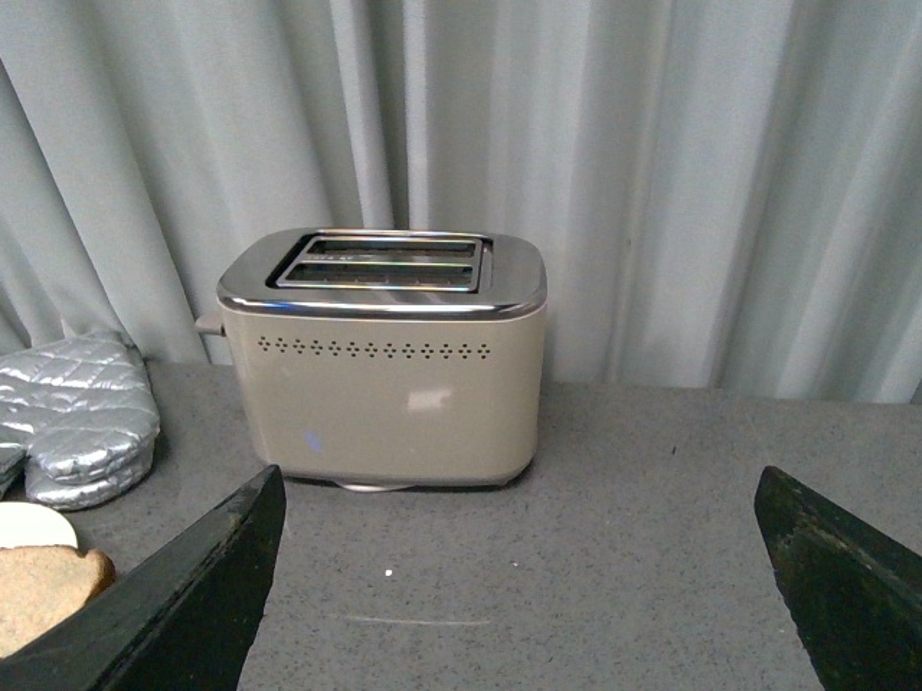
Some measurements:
Along its own axes, the gripper should go toward the bread by twelve inches to the left and eleven inches down.
The remaining forward travel before the fingers are even with the toaster is eleven inches.
The z-distance from the camera to the bread is sixteen inches.
Relative to the gripper, the toaster is on the left.
